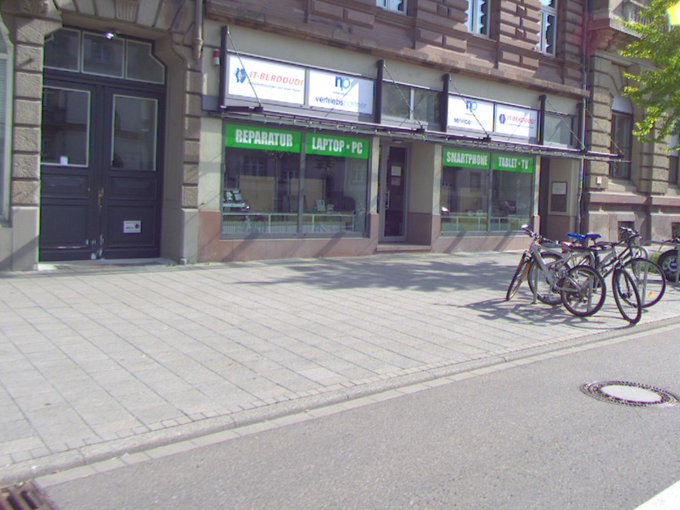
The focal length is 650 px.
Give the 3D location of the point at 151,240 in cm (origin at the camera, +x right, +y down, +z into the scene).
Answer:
(-339, -26, 1188)

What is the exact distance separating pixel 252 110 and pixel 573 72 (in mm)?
11376

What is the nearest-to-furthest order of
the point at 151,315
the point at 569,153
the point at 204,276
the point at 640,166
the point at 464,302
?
the point at 151,315 < the point at 464,302 < the point at 204,276 < the point at 569,153 < the point at 640,166

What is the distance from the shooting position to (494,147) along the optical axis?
16256mm

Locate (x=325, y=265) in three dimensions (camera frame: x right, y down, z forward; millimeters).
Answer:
(-262, 183, 11998)

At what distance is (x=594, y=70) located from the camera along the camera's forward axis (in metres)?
18.6

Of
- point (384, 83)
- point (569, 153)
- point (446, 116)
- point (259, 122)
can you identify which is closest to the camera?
point (259, 122)

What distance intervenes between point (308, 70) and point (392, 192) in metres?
4.59

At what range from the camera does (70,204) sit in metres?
11.0

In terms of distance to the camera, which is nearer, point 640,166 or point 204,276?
point 204,276

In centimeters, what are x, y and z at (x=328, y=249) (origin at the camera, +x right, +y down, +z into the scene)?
(-24, -11, 1330)

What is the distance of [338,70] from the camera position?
511 inches

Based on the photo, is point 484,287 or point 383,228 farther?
point 383,228

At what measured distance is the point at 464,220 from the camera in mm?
17063

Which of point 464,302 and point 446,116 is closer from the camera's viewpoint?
point 464,302

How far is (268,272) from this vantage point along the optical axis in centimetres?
1089

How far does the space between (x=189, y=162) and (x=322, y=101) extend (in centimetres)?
308

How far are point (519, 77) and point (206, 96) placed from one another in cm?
867

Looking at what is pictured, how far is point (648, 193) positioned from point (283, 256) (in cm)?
1427

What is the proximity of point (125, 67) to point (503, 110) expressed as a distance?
934cm

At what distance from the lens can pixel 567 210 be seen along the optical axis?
61.5 feet

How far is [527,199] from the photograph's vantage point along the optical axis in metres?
17.7

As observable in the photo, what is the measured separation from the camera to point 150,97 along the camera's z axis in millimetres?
11570
